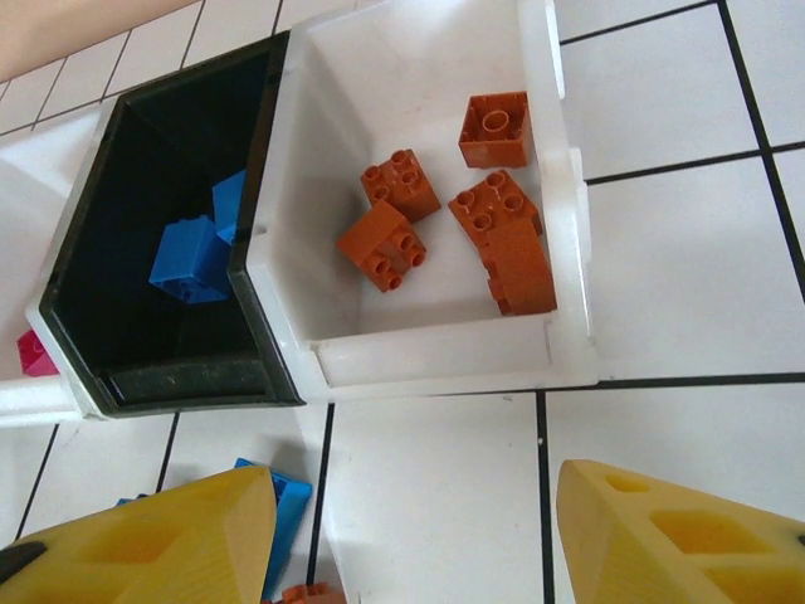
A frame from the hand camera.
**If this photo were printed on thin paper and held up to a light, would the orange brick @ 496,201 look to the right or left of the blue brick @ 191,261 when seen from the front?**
Right.

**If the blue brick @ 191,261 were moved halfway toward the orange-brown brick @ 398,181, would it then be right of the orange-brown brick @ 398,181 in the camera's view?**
No.

